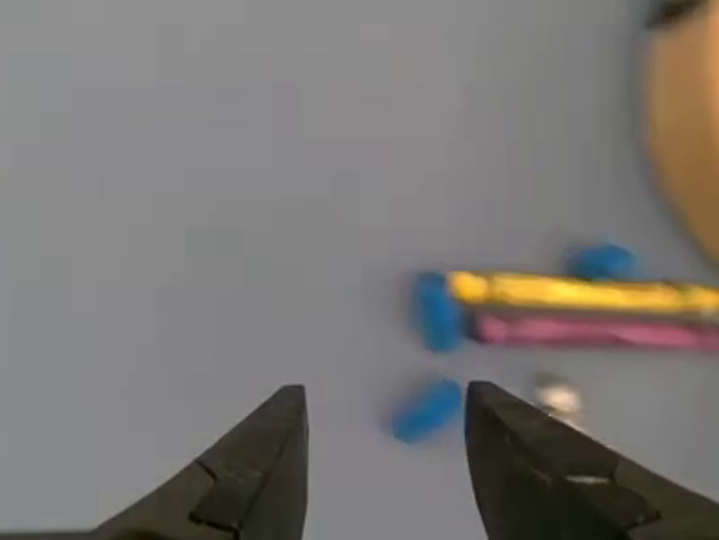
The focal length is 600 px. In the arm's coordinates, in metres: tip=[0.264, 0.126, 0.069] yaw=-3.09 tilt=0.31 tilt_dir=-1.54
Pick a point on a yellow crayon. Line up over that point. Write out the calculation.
Yellow crayon: at (538, 291)
Where the gripper would land: (362, 369)
Error right in the picture ≈ 0.051 m
Error up in the picture ≈ 0.023 m
Picture right, in the arm's axes = (cos(yaw), sin(yaw)) = (cos(-3.09), sin(-3.09)) = (-0.999, -0.052)
Picture up, in the arm's axes = (-sin(yaw), cos(yaw)) = (0.052, -0.999)
Move = error right * picture right + error up * picture up = 0.051 * (-0.999, -0.052) + 0.023 * (0.052, -0.999) = (-0.050, -0.026) m
Goal = tip + move = (0.264, 0.126) + (-0.050, -0.026) = (0.214, 0.100) m
Length of the move = sqrt((-0.050)^2 + (-0.026)^2) = 0.056 m
Already lined up (within 0.02 m)? 0.056 >= 0.02, so no
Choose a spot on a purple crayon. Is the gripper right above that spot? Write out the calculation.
Purple crayon: at (498, 330)
Where the gripper would land: (362, 369)
Error right in the picture ≈ 0.041 m
Error up in the picture ≈ 0.012 m
Picture right, in the arm's axes = (cos(yaw), sin(yaw)) = (cos(-3.09), sin(-3.09)) = (-0.999, -0.052)
Picture up, in the arm's axes = (-sin(yaw), cos(yaw)) = (0.052, -0.999)
Move = error right * picture right + error up * picture up = 0.041 * (-0.999, -0.052) + 0.012 * (0.052, -0.999) = (-0.040, -0.014) m
Goal = tip + move = (0.264, 0.126) + (-0.040, -0.014) = (0.224, 0.112) m
Length of the move = sqrt((-0.040)^2 + (-0.014)^2) = 0.042 m
Lined up (within 0.02 m)? 0.042 >= 0.02, so no
